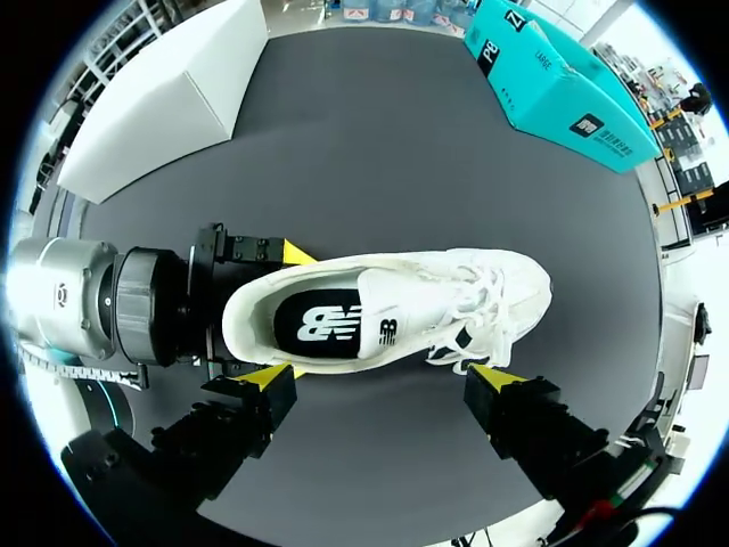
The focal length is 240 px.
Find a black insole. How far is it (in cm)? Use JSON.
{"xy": [314, 321], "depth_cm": 19.1}
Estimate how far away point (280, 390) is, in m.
0.09
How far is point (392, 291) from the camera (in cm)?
14.8
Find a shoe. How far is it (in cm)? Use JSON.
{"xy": [353, 313], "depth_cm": 19.6}
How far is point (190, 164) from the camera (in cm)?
22.0
